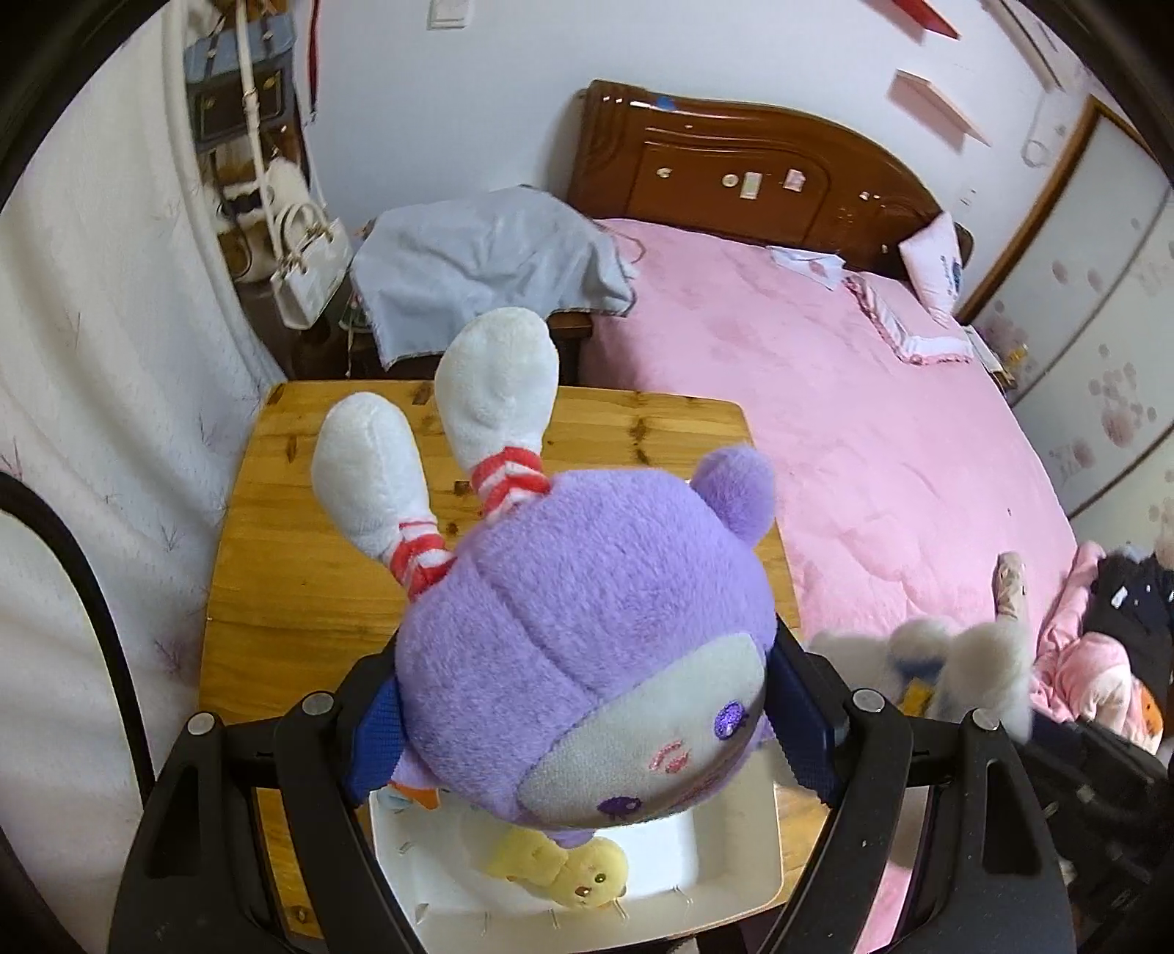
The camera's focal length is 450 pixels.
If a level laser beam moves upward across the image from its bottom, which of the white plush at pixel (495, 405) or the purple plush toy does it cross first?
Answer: The purple plush toy
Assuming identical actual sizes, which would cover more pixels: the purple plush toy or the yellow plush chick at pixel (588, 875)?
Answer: The purple plush toy
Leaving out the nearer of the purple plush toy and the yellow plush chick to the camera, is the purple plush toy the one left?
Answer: No
